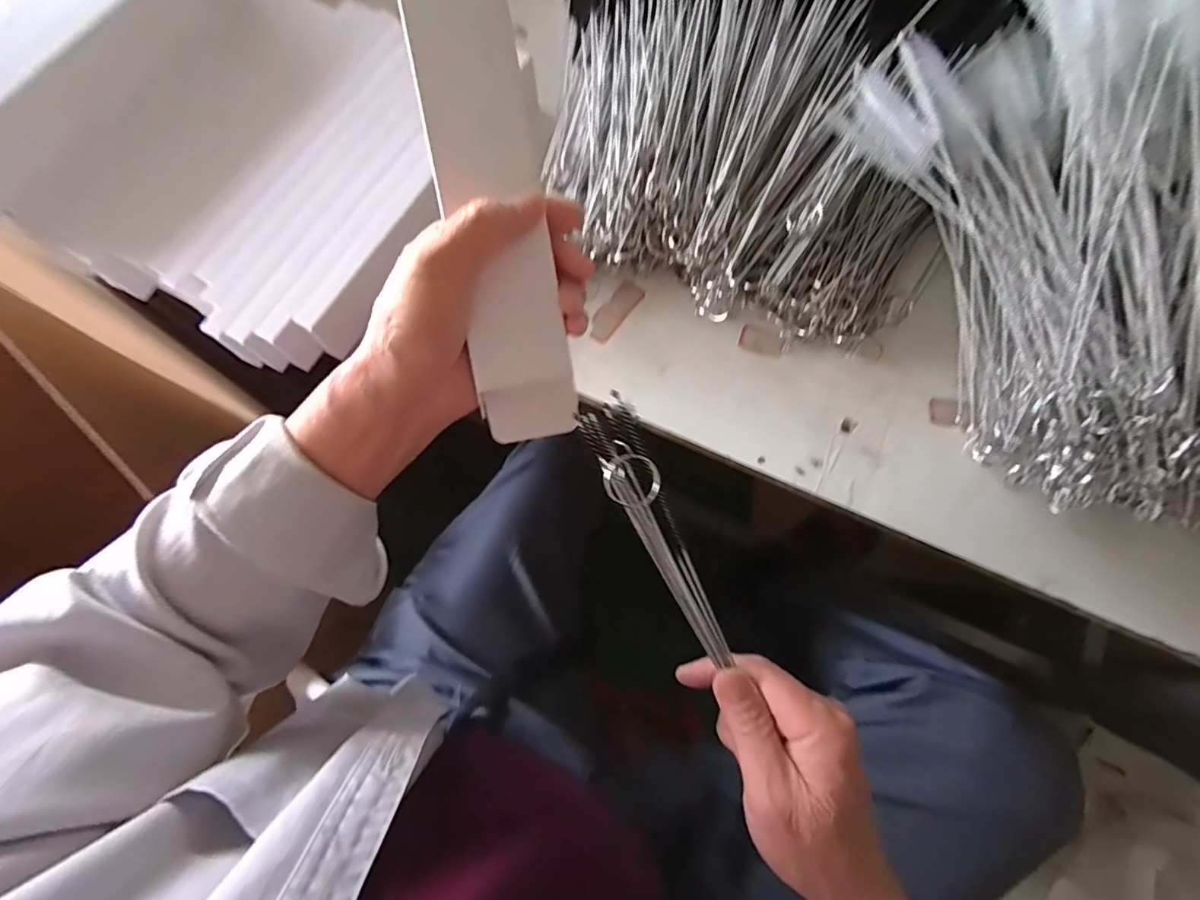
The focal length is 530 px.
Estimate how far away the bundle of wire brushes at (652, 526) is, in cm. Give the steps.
Opposite edges: (604, 402), (716, 666)
Real size ≈ 14.6 cm
Size in pixels = √((716 - 604)² + (666 - 402)²) = 287 px
Distance from the camera = focal length × real size / size in pixels = 530 × 14.6 / 287 = 27.0 cm
